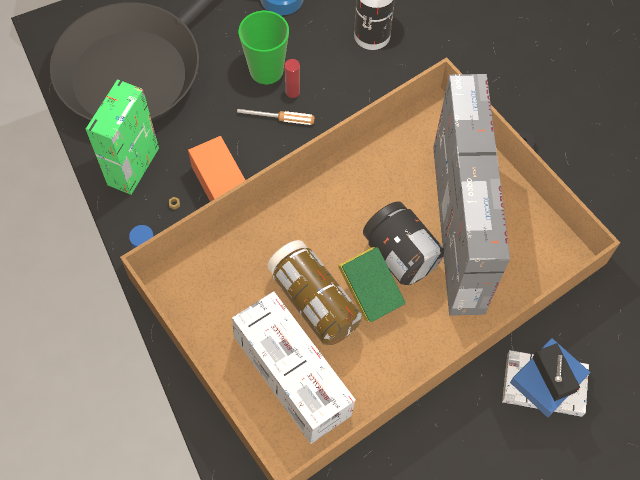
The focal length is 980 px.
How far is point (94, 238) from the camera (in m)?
2.212
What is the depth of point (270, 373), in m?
1.331
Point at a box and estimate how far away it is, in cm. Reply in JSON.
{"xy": [549, 372], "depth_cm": 132.8}
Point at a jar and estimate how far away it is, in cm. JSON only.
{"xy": [403, 243], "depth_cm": 140.1}
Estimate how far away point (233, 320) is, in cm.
135.6
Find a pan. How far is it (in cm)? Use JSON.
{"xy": [126, 55], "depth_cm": 163.3}
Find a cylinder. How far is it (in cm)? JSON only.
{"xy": [292, 78], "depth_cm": 155.4}
